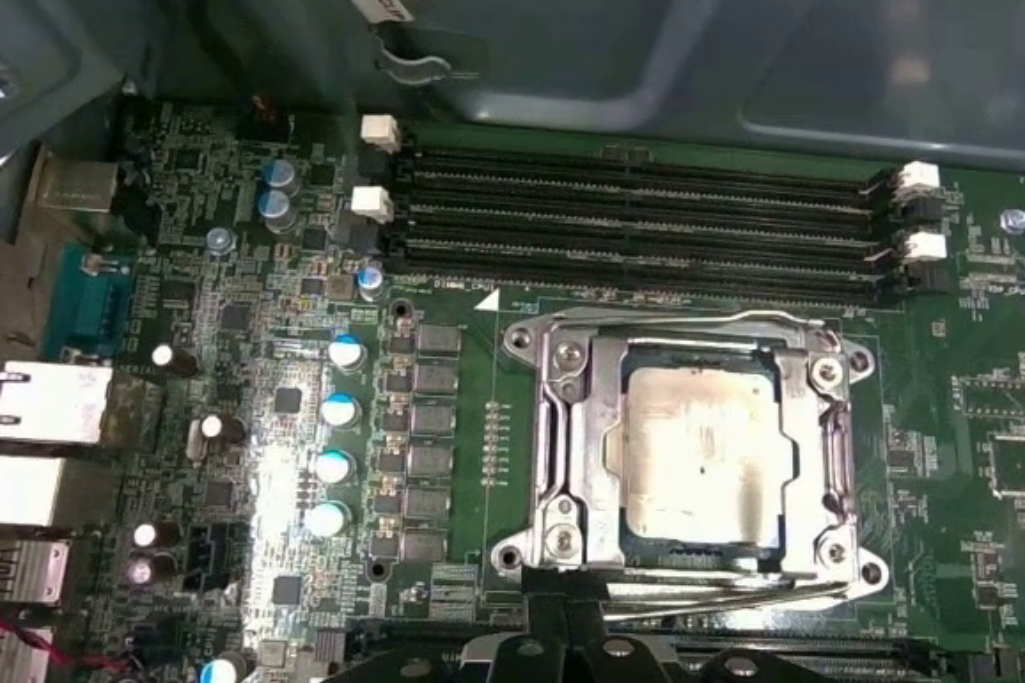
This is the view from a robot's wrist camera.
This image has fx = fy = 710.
camera-to-socket at x=566, y=431 distance ... 18.2 cm
the cpu at x=699, y=449 - width ... 4.5 cm
distance camera to the board at x=275, y=343 ... 18.5 cm
the cpu at x=699, y=449 z distance from camera ... 17.9 cm
